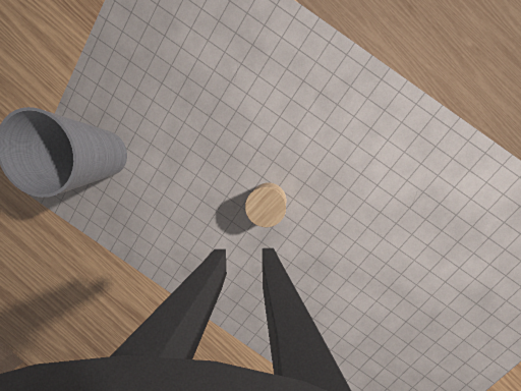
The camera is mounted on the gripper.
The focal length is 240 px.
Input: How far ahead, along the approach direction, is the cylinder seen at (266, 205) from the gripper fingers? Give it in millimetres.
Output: Approximately 141 millimetres.
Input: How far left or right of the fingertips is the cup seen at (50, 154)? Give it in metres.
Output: Left by 0.238 metres.
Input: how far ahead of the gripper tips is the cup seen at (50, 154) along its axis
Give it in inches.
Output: Approximately 6.3 inches.
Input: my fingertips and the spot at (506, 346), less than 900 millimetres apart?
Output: Yep.
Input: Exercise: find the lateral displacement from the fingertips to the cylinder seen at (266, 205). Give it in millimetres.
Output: Right by 15 millimetres.
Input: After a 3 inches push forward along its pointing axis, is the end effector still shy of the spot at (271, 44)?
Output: Yep.
